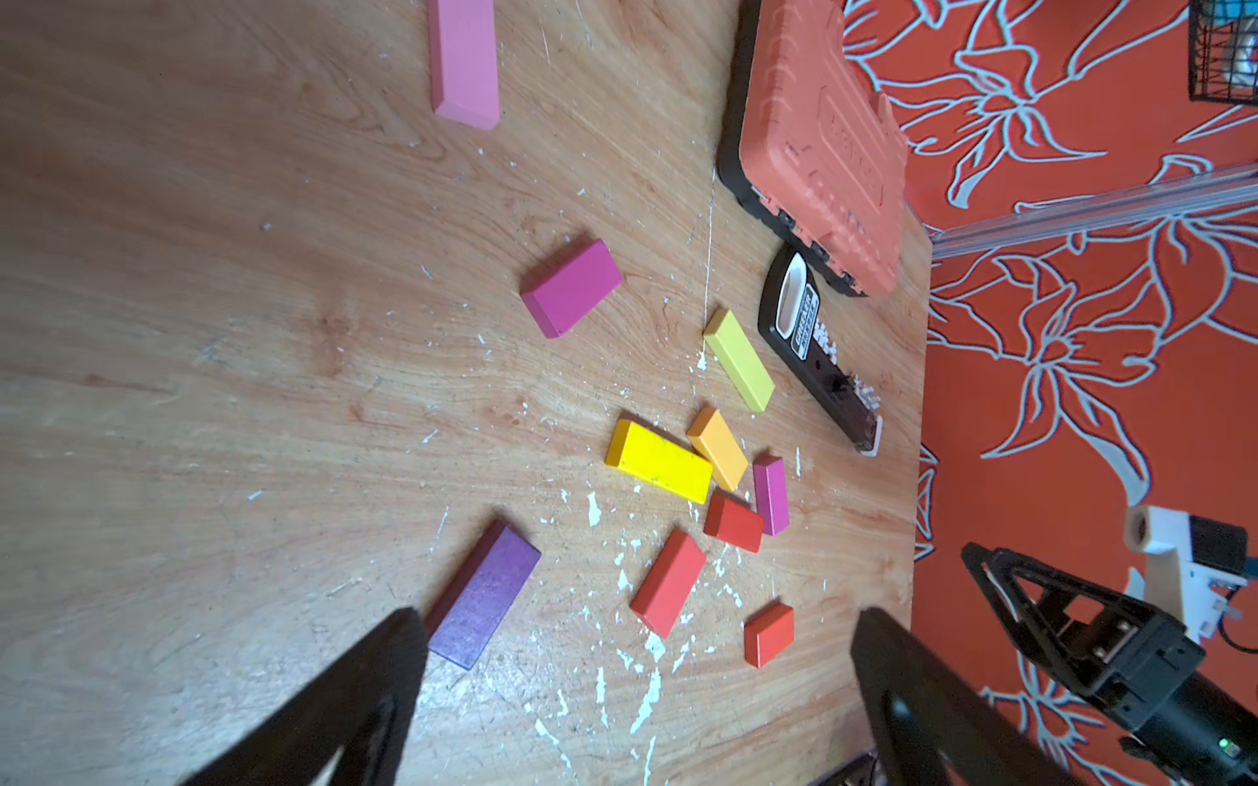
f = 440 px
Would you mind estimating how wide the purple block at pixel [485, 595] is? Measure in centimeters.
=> 3.2 centimeters
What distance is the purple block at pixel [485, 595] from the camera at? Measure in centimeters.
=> 21.6 centimeters
